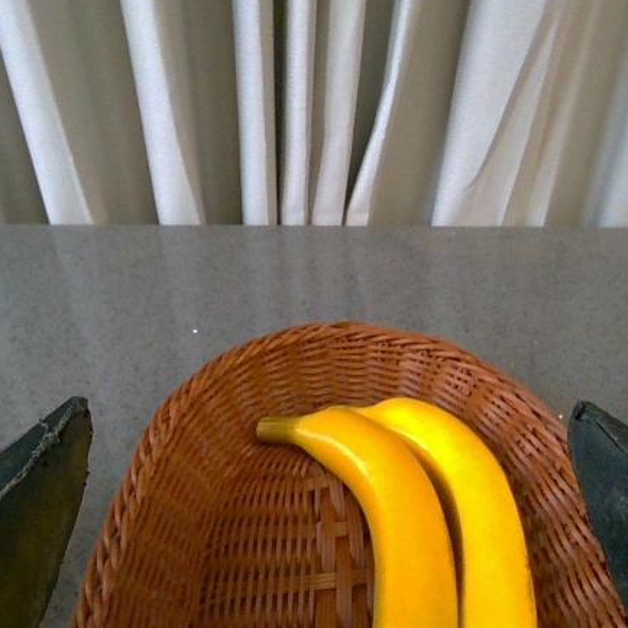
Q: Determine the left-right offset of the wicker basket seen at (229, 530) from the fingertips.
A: Left by 38 millimetres.
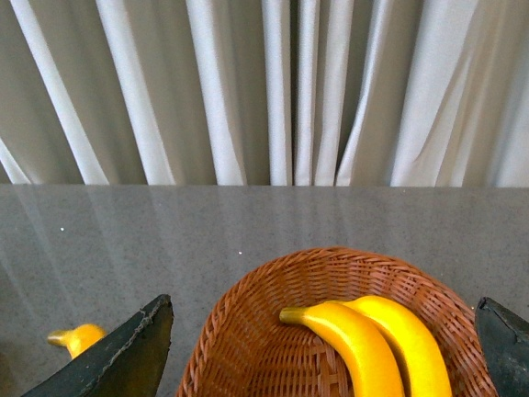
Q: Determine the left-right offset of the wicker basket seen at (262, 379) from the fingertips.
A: Left by 37 millimetres.
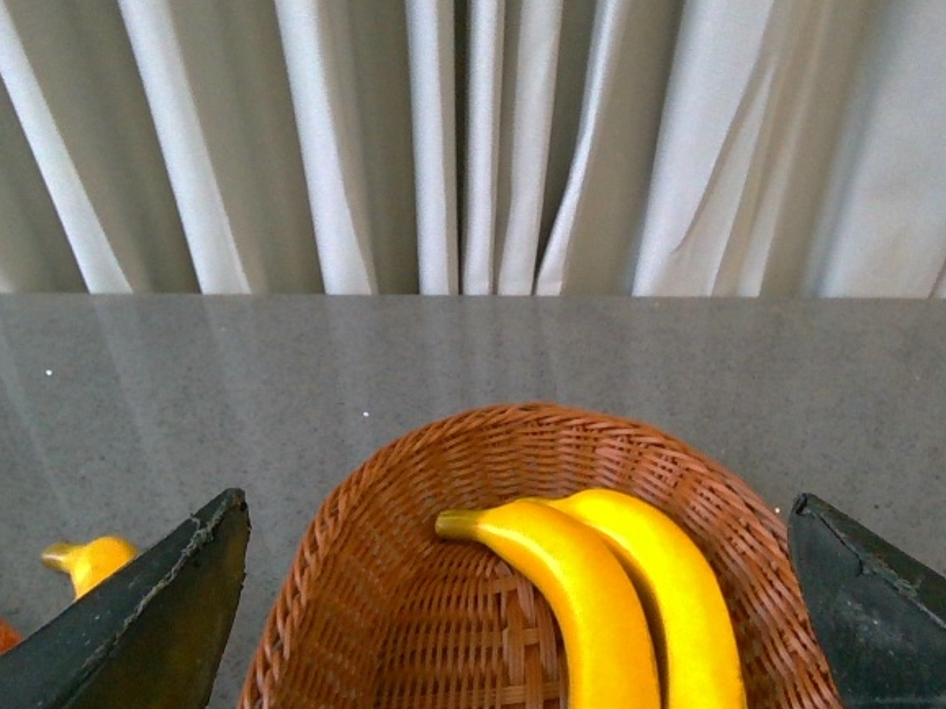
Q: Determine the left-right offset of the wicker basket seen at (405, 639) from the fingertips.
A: Left by 39 millimetres.
